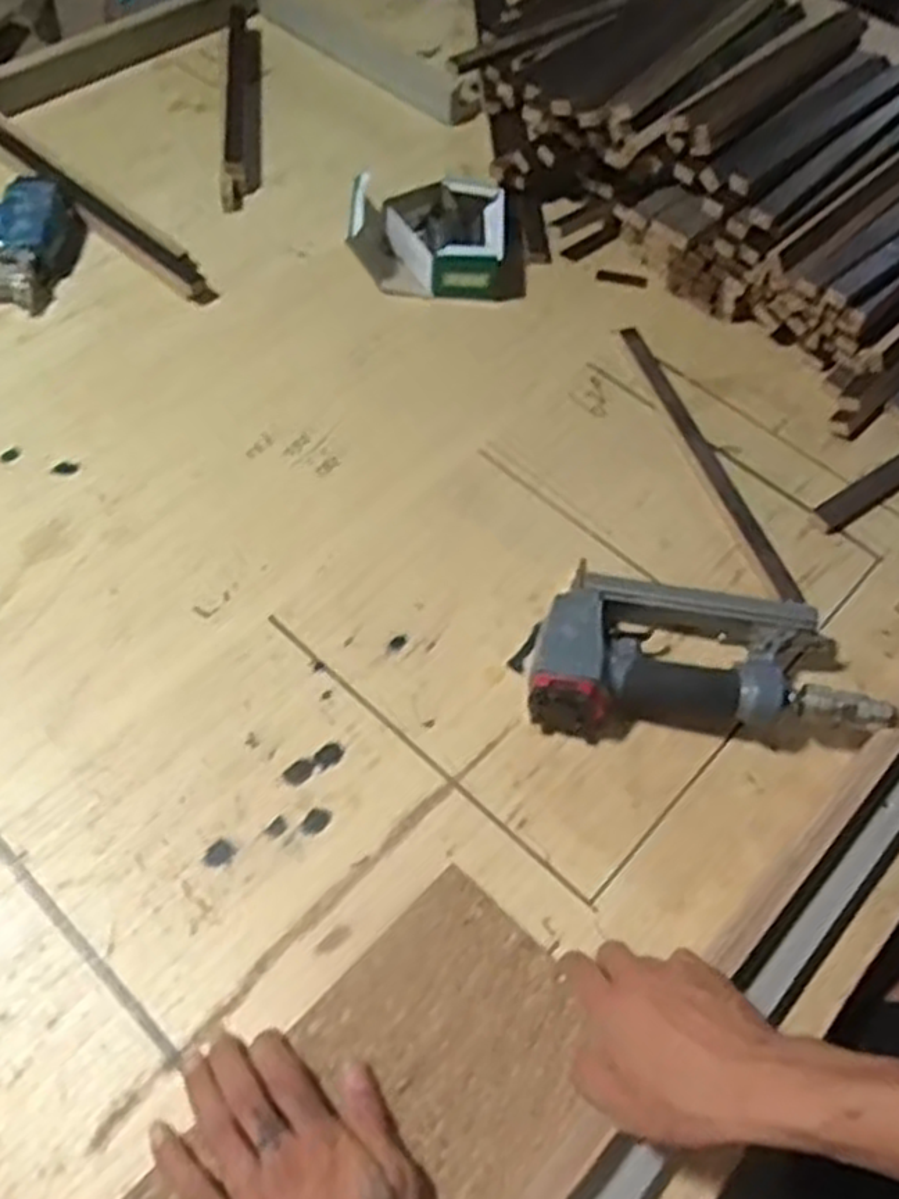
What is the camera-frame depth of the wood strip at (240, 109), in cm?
103.2
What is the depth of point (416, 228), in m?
0.893
